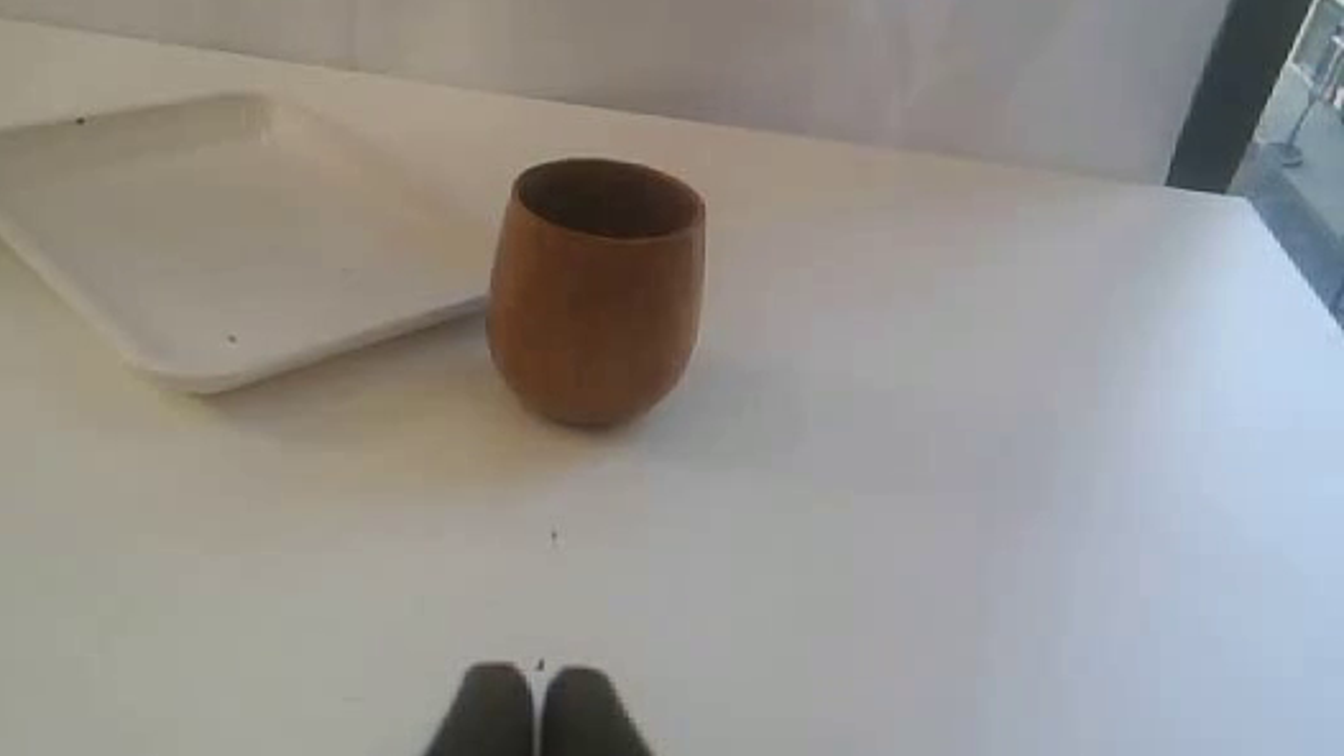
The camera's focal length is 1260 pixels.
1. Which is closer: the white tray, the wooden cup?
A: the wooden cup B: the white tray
A
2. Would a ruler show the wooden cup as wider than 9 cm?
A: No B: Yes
A
